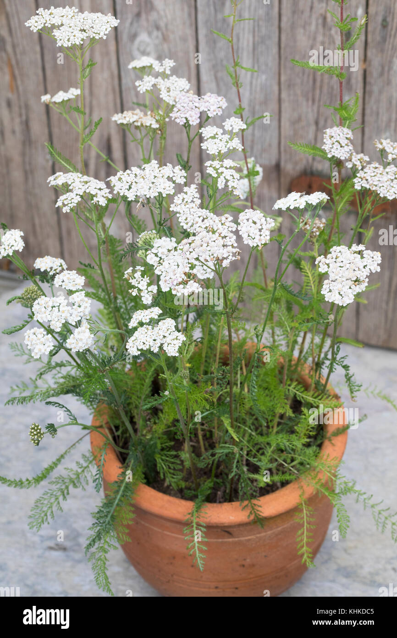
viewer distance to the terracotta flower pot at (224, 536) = 105 cm
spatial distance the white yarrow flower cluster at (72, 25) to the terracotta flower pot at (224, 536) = 54 cm
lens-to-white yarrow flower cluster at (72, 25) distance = 98 cm
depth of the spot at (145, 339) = 90 cm
